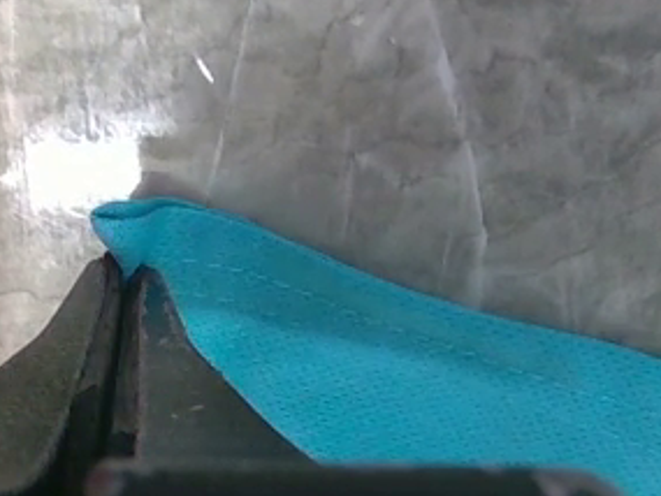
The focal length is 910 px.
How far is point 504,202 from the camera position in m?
0.148

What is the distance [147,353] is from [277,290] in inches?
2.12

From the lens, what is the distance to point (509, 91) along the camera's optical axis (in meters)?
0.140

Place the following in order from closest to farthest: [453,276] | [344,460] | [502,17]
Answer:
[344,460], [502,17], [453,276]

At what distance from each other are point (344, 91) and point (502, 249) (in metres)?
0.036

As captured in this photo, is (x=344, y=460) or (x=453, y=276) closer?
(x=344, y=460)

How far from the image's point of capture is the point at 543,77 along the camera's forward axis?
5.46 inches

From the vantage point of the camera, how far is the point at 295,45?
0.138 m

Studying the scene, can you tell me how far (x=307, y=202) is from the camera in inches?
5.90

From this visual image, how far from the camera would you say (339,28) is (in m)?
0.136

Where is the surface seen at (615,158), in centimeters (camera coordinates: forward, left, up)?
(14.4, -4.2, 1.4)

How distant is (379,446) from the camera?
163mm

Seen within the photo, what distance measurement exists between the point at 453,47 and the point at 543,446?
0.069m

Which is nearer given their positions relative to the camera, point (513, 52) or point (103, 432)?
point (103, 432)

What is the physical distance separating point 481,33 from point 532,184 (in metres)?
0.025

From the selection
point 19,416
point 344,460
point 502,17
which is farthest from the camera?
point 502,17

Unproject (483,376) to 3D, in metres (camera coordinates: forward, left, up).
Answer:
(0.158, -0.024, -0.021)

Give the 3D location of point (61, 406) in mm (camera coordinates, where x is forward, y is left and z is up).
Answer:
(85, 26, -15)

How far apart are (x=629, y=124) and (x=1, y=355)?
0.381ft

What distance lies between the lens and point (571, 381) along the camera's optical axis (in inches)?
6.23

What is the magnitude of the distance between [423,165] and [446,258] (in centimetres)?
1.7

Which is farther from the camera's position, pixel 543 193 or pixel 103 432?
pixel 543 193

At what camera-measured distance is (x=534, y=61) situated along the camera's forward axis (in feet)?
0.452
